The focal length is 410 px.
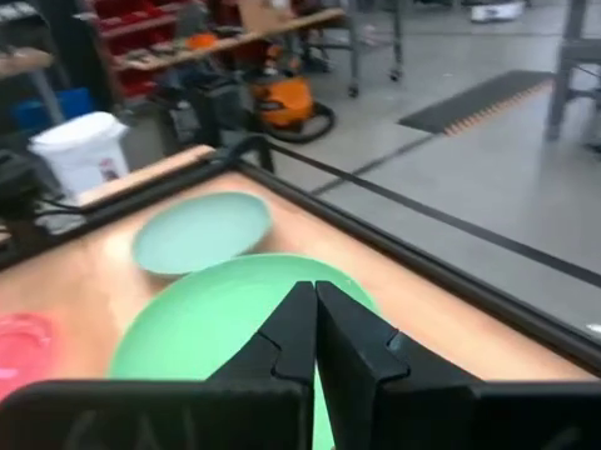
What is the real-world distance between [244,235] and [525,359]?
0.34 metres

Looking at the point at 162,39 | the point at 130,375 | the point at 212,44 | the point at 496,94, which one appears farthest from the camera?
the point at 162,39

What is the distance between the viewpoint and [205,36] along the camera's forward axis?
9.718ft

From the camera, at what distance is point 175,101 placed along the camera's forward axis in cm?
286.4

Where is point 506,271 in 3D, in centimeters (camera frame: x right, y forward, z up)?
(79.8, 163.5, -18.3)

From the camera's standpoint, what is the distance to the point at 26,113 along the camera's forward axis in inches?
104.52

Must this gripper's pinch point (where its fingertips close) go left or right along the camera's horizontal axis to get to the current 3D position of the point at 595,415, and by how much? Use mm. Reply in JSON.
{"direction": "right", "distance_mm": 23}

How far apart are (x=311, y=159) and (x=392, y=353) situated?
2683 mm

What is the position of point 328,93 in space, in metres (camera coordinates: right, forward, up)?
(0.255, 3.833, 1.237)

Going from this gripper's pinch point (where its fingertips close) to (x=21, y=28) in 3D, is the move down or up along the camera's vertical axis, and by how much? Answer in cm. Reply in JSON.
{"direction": "up", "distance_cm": 23.2}

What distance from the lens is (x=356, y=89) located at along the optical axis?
3.62m

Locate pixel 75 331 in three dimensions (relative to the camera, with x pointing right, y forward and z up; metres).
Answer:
(-0.259, 0.446, -0.123)

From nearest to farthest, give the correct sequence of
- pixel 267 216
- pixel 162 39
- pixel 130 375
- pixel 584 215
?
1. pixel 130 375
2. pixel 267 216
3. pixel 584 215
4. pixel 162 39

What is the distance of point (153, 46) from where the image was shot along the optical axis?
323.4 centimetres

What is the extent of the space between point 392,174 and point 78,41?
299.5cm

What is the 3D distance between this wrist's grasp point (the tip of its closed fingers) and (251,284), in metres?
0.35

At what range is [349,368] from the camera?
73 mm

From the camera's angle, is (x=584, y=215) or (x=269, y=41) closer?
(x=584, y=215)

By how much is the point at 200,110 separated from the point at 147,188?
2.30 m

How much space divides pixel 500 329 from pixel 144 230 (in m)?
0.46

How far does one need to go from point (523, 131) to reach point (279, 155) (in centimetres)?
154.6

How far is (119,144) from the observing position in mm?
2221

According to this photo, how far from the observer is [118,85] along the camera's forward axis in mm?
3414

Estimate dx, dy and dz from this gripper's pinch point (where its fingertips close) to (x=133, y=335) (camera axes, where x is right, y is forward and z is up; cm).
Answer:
(-16.5, 27.3, -8.9)

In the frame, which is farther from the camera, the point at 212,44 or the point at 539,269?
the point at 212,44

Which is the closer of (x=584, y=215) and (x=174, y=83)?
(x=584, y=215)

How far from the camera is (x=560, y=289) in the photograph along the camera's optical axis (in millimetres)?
1520
